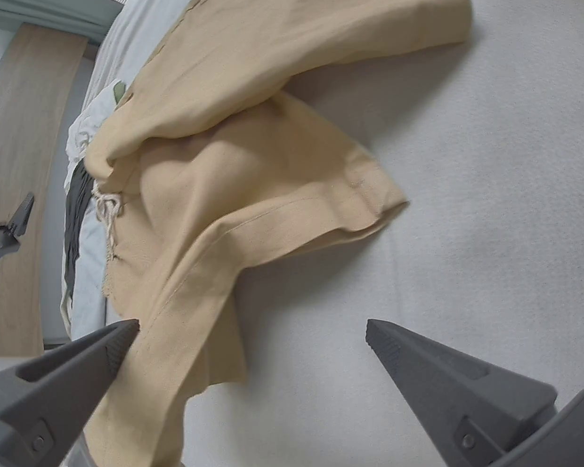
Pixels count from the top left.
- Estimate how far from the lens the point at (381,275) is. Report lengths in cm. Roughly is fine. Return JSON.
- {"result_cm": 11}
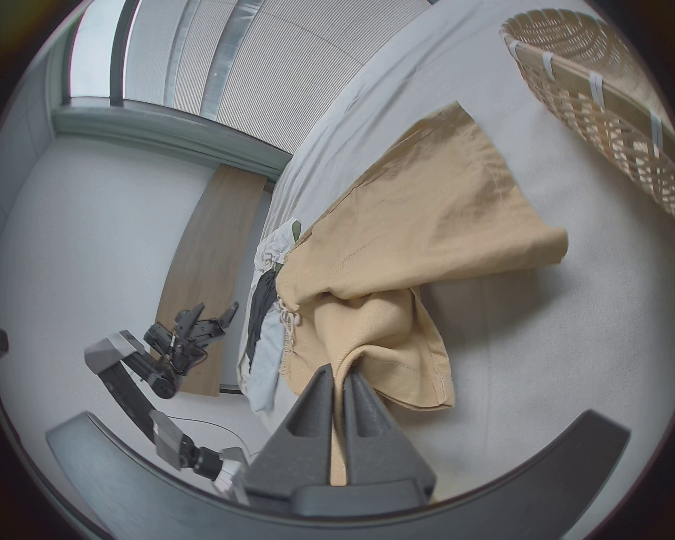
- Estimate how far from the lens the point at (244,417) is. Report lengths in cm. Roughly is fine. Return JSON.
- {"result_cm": 80}
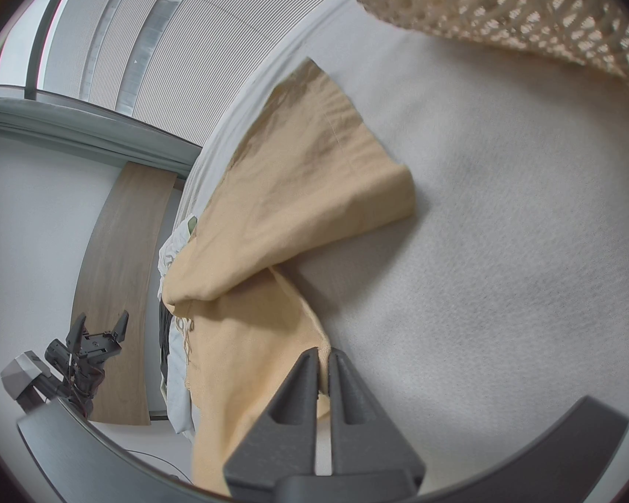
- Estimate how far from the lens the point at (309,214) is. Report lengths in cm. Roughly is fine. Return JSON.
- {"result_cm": 8}
